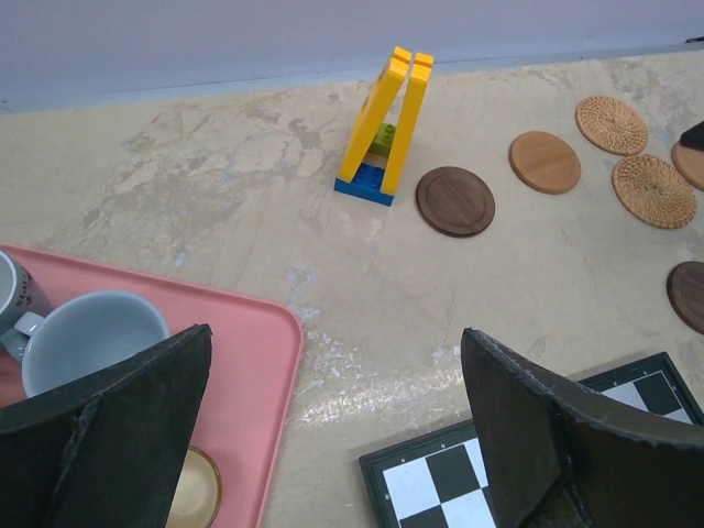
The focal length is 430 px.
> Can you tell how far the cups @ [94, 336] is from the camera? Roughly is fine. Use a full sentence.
The cups @ [94, 336] lies at roughly 30 cm from the camera.
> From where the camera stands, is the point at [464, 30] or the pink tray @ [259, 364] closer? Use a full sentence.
Out of the point at [464, 30] and the pink tray @ [259, 364], closest to the camera is the pink tray @ [259, 364].
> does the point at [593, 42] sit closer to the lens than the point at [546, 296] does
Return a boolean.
false
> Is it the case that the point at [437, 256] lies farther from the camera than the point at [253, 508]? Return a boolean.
true
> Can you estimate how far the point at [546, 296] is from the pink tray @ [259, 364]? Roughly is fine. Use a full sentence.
As the crow flies, the pink tray @ [259, 364] to the point at [546, 296] is 30 cm.
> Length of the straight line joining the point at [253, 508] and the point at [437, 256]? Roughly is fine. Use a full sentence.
A string stretched from the point at [253, 508] to the point at [437, 256] would measure 28 cm.
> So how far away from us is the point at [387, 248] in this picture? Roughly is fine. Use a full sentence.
In camera coordinates, the point at [387, 248] has a depth of 44 cm.
